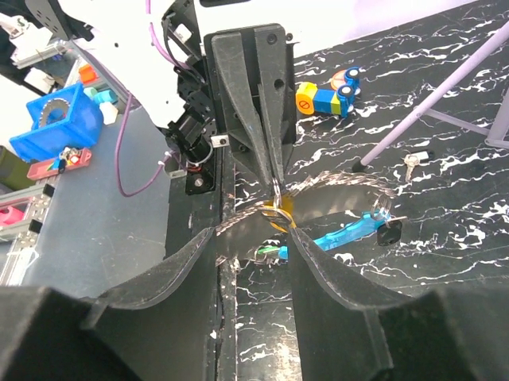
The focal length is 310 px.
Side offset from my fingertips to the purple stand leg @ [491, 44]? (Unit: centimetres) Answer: Approximately 26.2 cm to the right.
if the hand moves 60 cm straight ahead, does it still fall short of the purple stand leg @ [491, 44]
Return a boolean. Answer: False
